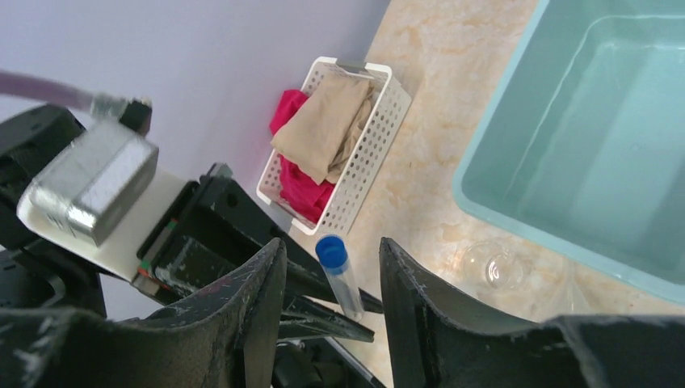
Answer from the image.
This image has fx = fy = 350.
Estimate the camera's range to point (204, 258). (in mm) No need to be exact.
171 millimeters
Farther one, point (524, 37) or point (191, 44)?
Point (191, 44)
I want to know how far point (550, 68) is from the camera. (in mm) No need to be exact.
384 millimeters
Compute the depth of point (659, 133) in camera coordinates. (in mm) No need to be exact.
370 millimeters
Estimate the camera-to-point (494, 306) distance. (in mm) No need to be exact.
436 millimeters
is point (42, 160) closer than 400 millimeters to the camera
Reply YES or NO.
YES
